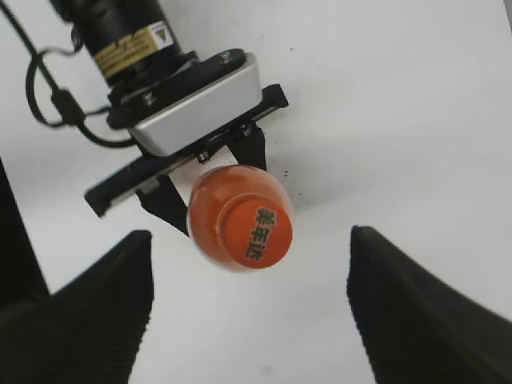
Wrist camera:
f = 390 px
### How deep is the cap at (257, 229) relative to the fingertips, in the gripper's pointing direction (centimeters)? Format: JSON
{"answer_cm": 3.9}

